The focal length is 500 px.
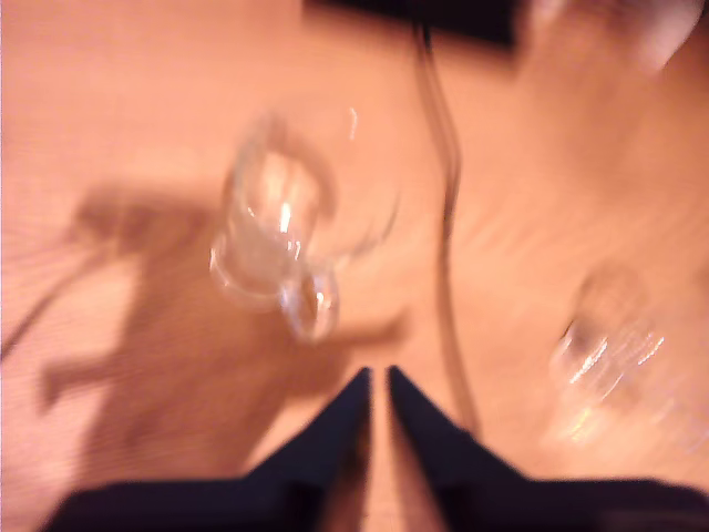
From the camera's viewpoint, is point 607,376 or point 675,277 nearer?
point 607,376

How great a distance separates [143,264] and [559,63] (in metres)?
0.375

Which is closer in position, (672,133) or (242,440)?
(242,440)

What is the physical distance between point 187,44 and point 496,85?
0.754ft

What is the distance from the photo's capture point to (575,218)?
390mm

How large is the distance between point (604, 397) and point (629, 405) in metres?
0.024

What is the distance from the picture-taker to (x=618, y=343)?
37.2cm

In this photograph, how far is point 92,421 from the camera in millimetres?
234

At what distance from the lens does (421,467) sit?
0.085 meters

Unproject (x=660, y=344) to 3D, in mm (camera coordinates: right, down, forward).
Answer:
(226, 52, 388)

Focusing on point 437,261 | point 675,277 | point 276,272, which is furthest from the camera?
point 675,277

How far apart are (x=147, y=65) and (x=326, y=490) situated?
0.287 m

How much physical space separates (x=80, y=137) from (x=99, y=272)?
7.3 centimetres

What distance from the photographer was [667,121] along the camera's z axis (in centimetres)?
47.2

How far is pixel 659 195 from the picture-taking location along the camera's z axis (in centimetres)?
43.6

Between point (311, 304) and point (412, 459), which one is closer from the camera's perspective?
point (412, 459)

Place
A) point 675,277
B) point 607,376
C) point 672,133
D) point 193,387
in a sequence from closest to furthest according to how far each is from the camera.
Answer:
point 193,387
point 607,376
point 675,277
point 672,133

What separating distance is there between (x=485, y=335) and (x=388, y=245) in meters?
0.088

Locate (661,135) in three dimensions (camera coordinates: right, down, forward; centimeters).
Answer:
(27.0, -12.9, 46.1)

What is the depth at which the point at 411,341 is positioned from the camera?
0.308 meters

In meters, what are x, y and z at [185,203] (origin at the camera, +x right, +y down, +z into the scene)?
(-0.099, -0.040, 0.276)

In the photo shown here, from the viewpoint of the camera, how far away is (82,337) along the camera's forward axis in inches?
9.47

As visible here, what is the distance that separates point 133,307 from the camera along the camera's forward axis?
25.2 centimetres
